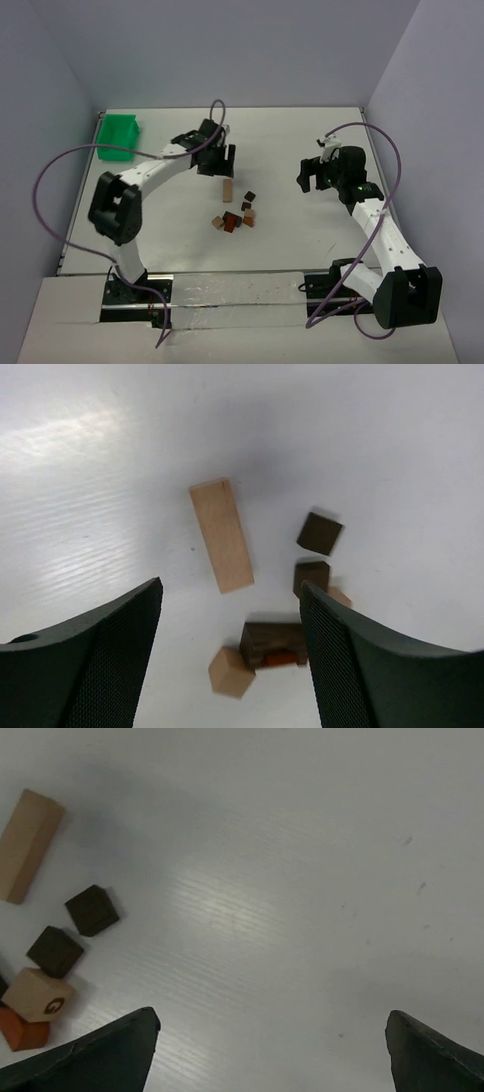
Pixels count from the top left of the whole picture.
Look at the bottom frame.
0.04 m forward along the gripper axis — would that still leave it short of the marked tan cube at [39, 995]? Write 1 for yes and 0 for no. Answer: 1
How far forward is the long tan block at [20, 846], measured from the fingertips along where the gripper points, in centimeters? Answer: About 19.2 cm, forward only.
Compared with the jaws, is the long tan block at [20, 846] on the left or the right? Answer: I'm going with left.
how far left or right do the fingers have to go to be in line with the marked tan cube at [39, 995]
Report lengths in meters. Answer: Roughly 0.172 m to the left.
